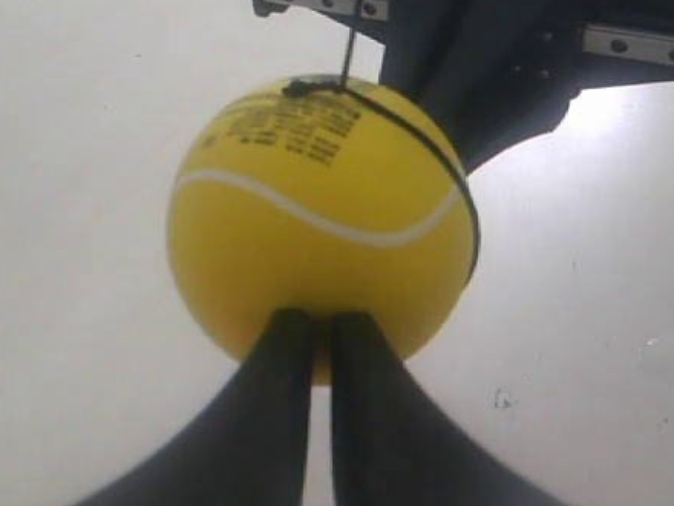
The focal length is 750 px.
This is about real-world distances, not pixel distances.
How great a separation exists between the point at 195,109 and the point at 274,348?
43.2cm

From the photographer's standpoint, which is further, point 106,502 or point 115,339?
point 115,339

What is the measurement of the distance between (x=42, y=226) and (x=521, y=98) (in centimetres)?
29.0

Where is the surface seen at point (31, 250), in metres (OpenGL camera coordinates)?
(-0.156, 0.001, -0.387)

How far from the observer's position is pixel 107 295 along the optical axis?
0.37 metres

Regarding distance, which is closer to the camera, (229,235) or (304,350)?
(304,350)

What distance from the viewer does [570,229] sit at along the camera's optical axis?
43.9 cm

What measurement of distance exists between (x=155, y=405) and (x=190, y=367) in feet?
0.08

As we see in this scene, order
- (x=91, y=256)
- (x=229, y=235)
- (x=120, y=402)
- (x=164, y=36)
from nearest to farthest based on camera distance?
(x=229, y=235)
(x=120, y=402)
(x=91, y=256)
(x=164, y=36)

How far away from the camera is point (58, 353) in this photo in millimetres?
338

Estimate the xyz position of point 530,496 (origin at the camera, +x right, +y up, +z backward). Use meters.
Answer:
(0.017, -0.022, -0.070)

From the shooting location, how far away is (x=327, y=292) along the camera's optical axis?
0.413ft

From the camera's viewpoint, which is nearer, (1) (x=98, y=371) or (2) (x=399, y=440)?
(2) (x=399, y=440)

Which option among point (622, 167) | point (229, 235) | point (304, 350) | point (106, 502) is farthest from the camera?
point (622, 167)

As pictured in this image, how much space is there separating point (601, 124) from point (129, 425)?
392 millimetres

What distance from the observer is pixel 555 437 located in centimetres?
32.5

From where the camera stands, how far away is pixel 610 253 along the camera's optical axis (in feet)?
1.39

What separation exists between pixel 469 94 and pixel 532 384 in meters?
0.19

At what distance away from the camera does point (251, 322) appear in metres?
0.13

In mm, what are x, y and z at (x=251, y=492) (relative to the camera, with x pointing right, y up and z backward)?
(-7, -21, -67)

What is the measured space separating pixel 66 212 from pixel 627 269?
30.7 cm

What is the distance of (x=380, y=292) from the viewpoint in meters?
0.13

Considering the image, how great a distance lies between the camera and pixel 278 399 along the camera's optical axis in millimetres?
88
